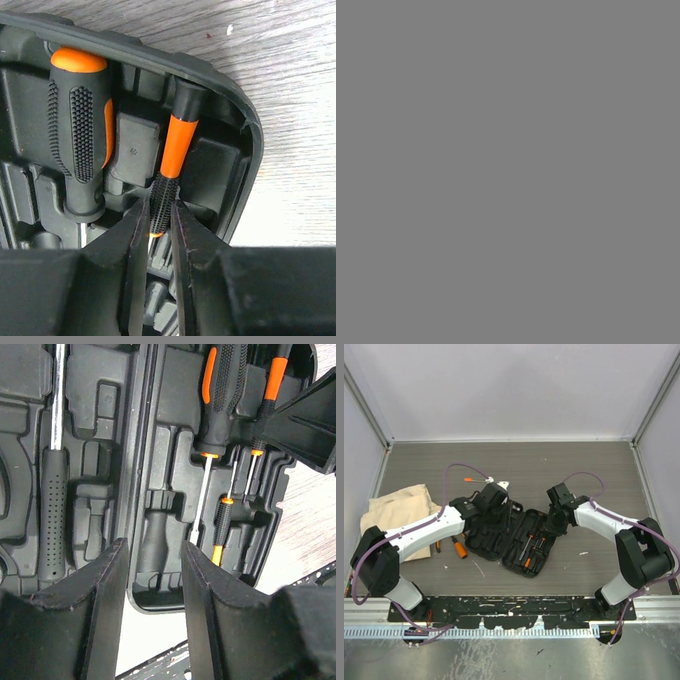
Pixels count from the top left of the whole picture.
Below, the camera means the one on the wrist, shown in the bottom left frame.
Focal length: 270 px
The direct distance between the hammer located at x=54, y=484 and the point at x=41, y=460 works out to 2.2 cm.
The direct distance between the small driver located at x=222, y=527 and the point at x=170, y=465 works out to 7.9 cm.
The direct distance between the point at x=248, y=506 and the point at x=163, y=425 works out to 12.7 cm.
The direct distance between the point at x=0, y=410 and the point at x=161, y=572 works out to 18.9 cm.
